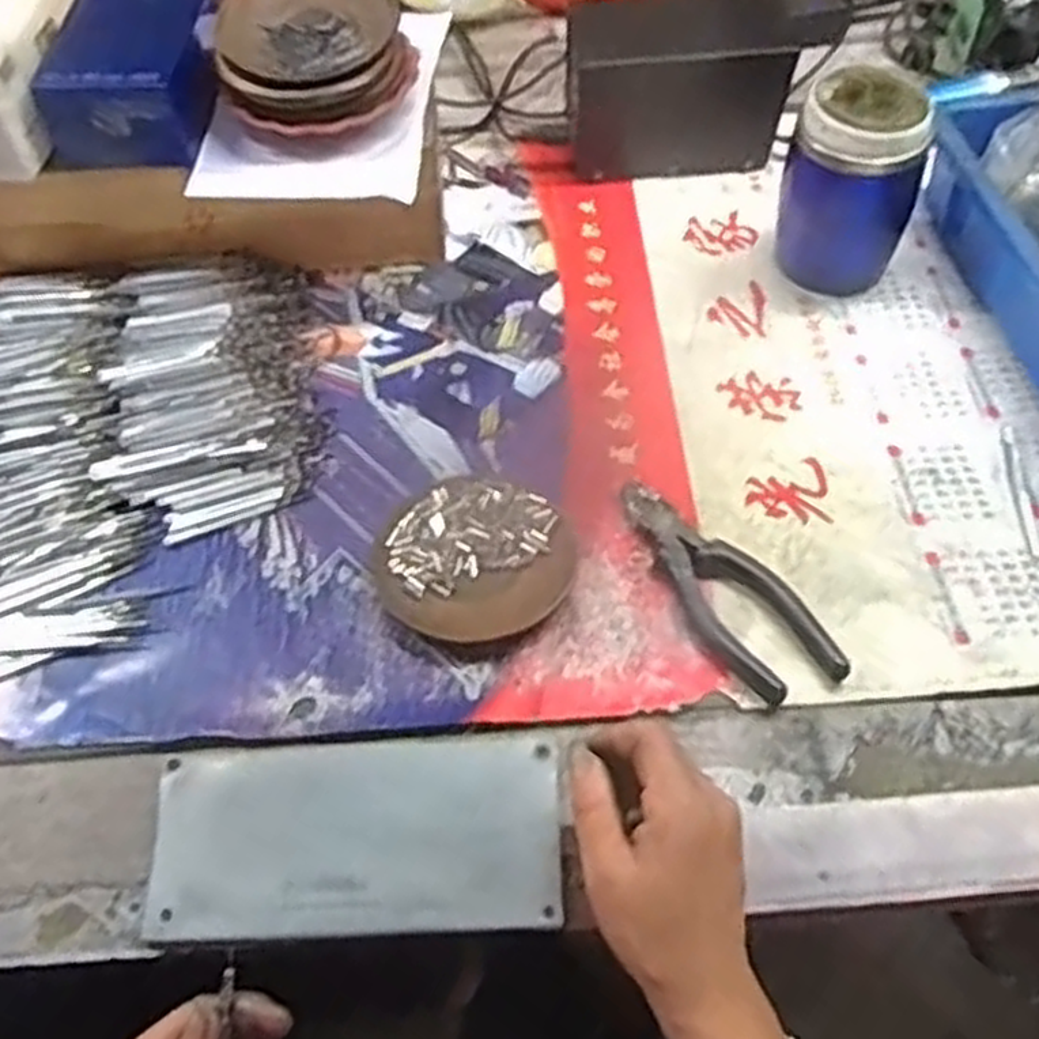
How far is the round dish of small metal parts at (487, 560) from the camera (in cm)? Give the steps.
Edge pixels: (372, 560), (577, 560)
Real size parallel to the image plane: about 12.1 cm
Size in the image = 577 - 372 = 205 px
Focal length: about 1030 px
Distance from the camera = focal length * real size / size in the image = 1030 * 12.1 / 205 = 60.8 cm
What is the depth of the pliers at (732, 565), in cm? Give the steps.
Edge pixels: (622, 491), (787, 691)
Real size parallel to the image plane: about 14.8 cm
Size in the image = sqrt((787 - 622)^2 + (691 - 491)^2) = 259 px
Distance from the camera = focal length * real size / size in the image = 1030 * 14.8 / 259 = 58.9 cm
